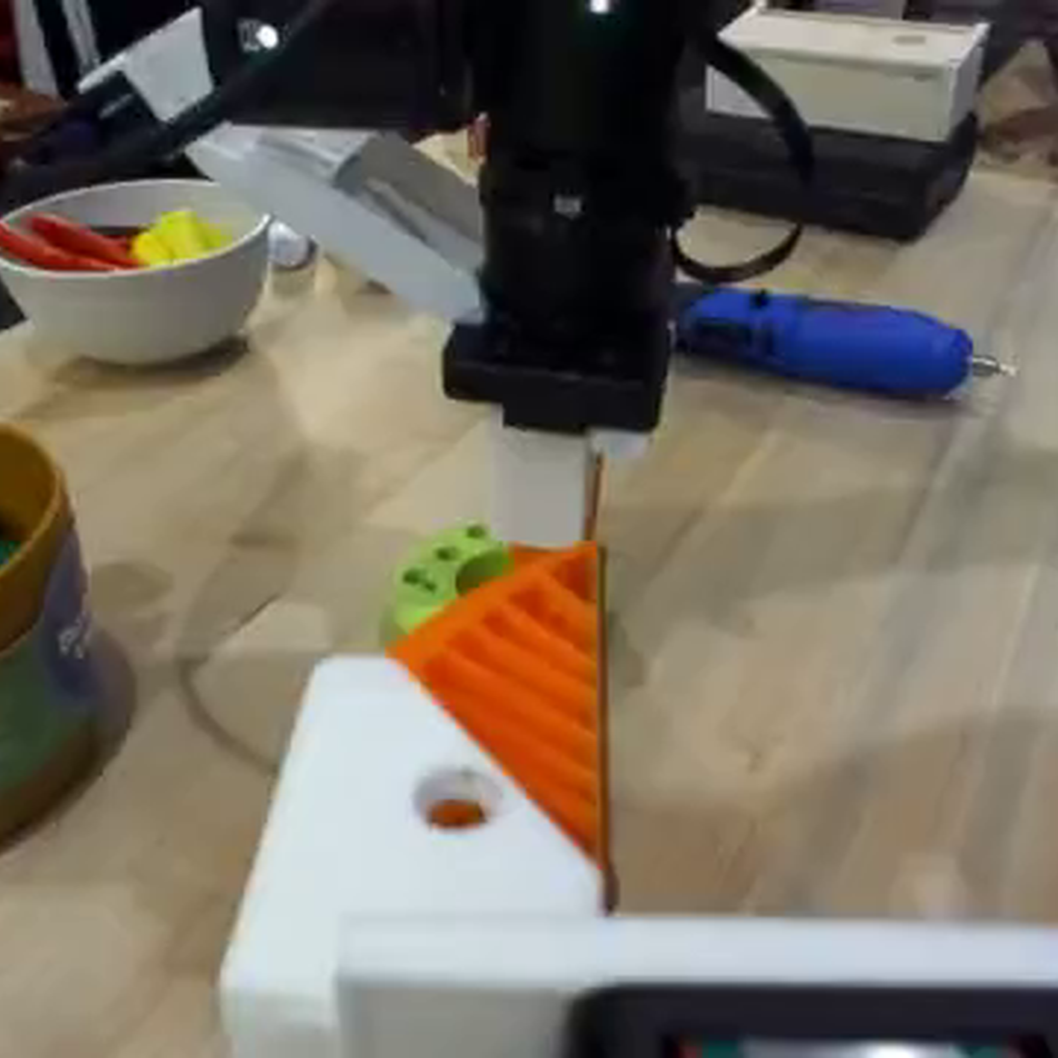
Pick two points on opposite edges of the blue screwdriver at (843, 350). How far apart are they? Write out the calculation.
True size ≈ 4.5 cm
Edges: (837, 387), (851, 303)
Size in pixels = √((851 - 837)² + (387 - 303)²) = 85 px
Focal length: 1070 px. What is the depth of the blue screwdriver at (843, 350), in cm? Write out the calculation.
Distance = focal length × true size / size in pixels = 1070 × 4.5 / 85 = 56.6 cm
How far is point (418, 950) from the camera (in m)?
0.102
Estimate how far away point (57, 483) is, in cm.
33.6
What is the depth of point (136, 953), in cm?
31.5
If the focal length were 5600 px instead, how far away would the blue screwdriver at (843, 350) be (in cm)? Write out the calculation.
Distance = focal length × true size / size in pixels = 5600 × 4.5 / 85 = 296.5 cm
